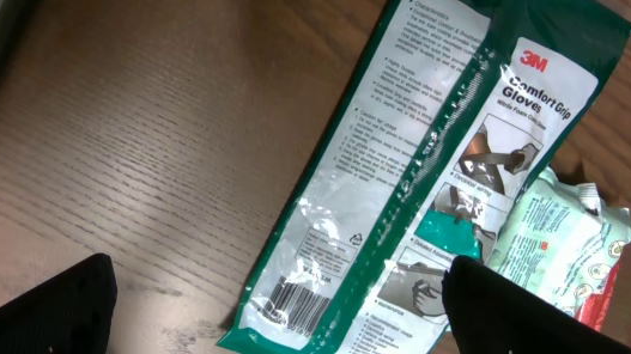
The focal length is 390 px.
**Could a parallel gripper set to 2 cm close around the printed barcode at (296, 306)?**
No.

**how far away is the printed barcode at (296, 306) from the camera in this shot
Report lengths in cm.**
Roughly 25.1 cm.

